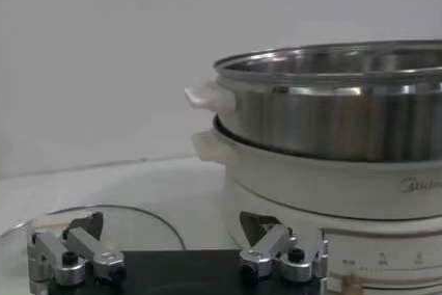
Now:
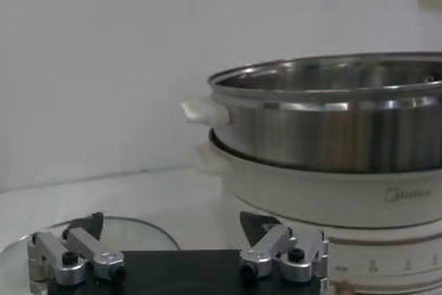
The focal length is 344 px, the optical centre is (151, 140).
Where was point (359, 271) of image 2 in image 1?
[368, 264]
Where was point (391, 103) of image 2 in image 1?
[407, 88]
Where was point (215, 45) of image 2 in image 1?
[220, 32]
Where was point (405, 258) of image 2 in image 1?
[416, 251]
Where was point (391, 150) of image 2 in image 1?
[407, 137]
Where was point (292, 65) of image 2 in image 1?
[301, 53]
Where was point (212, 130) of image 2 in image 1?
[217, 117]
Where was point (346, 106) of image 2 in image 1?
[358, 91]
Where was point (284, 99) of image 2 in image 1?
[294, 83]
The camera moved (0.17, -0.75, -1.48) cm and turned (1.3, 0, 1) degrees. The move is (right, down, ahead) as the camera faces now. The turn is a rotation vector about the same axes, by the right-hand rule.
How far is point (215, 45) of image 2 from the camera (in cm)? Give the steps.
In image 1: (220, 32)
Lens distortion: small
With the camera's turn undone = (220, 32) rotated by (-1.3, 0, -1) degrees = (218, 39)
Parallax in y = 39 - 45 = -6 px, too small to triangulate
Depth ≈ 68.4 cm
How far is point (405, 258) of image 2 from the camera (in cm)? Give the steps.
In image 1: (416, 251)
Lens distortion: small
With the camera's turn undone = (416, 251) rotated by (-1.3, 0, -1) degrees = (420, 255)
Parallax in x = 420 - 405 = 15 px
Pixels from centre = 420 - 151 = 269 px
Depth = (focal length · move right - pixels from centre · move ahead) / parallax = (344 · 0.17 - 269 · (-1.48)) / 15 = (58.48 - (-398.12)) / 15 = 456.6 / 15 = 30.4 cm
